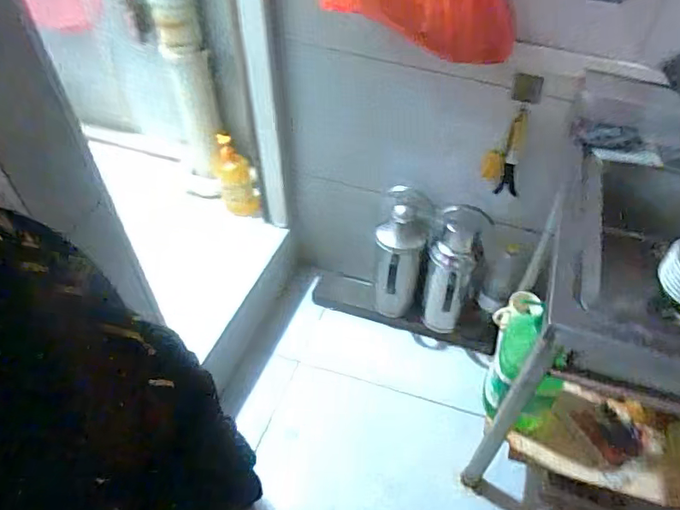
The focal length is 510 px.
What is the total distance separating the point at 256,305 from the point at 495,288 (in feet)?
2.458

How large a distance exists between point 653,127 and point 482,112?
1.231 feet

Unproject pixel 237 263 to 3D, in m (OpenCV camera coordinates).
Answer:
(-0.336, 0.029, 1.764)

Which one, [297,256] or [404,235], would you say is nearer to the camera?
[404,235]

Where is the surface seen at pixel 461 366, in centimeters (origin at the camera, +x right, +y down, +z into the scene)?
(37.6, 34.3, 153.6)

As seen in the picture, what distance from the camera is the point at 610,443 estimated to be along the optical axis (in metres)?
1.194

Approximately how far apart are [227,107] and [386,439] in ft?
3.591

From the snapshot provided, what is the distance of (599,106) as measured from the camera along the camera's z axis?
3.420ft

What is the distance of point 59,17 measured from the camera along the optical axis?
1.552m

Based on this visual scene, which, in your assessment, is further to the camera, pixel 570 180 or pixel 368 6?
pixel 570 180

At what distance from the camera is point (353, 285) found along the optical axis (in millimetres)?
1698

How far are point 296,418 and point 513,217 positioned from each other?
87.6 cm

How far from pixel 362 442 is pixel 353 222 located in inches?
25.98

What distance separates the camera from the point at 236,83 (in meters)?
1.506

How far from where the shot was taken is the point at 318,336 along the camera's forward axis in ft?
5.414

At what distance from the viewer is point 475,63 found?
1.069 metres

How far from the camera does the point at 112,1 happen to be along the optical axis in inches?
58.04

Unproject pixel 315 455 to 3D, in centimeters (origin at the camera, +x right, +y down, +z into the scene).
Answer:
(-6.7, 58.9, 152.4)

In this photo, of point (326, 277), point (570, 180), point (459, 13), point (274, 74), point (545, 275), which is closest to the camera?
point (459, 13)

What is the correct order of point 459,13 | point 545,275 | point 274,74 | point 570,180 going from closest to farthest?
point 459,13 → point 570,180 → point 545,275 → point 274,74

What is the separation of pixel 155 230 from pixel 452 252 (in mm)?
1134

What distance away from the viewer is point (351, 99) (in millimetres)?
1329

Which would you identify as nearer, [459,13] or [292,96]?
[459,13]
